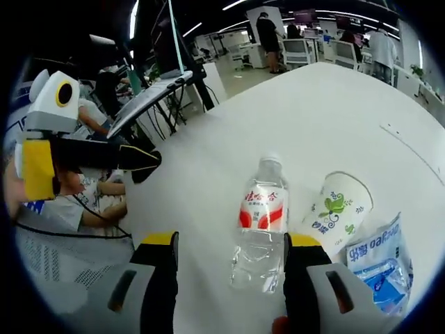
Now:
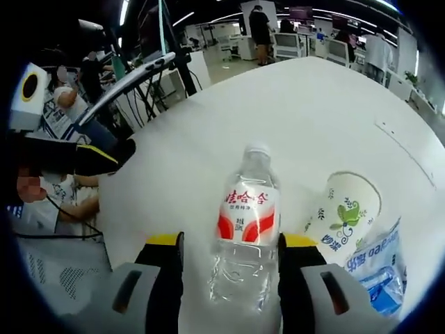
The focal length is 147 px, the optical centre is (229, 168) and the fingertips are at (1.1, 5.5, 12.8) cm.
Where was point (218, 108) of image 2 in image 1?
[235, 121]
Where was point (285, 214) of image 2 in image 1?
[292, 209]
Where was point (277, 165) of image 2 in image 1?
[287, 170]
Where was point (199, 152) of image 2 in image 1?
[219, 162]
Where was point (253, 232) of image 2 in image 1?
[266, 221]
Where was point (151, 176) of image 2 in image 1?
[178, 184]
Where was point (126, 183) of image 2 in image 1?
[153, 191]
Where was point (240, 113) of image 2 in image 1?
[255, 125]
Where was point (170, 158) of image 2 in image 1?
[193, 168]
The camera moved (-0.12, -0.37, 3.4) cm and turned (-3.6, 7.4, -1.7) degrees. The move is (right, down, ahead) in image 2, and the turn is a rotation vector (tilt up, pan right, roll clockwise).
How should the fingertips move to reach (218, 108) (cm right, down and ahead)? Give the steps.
In image 1: (235, 121)
Lens distortion: small
Corrected for the turn = (235, 121) rotated by (3.6, -7.4, 1.7) degrees = (217, 110)
Shift in y = 110 - 108 = 2 px, too small to triangulate
Depth by eye ≈ 30.9 cm
Right of the camera ≈ -2.4 cm
Down from the camera ≈ -13.7 cm
From the fingertips = (right, down, depth) - fingertips = (-2.4, -13.7, 30.9) - (1.1, 5.5, 12.8) = (-3.5, -19.2, 18.1) cm
Is that point where the fingertips would close? no
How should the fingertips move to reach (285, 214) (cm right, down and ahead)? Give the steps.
In image 1: (292, 209)
Lens distortion: too large to triangulate
Depth by eye ≈ 15.0 cm
Right of the camera ≈ 6.3 cm
Down from the camera ≈ 5.1 cm
From the fingertips = (right, down, depth) - fingertips = (6.3, 5.1, 15.0) - (1.1, 5.5, 12.8) = (5.2, -0.4, 2.2) cm
Is that point where the fingertips would close? no
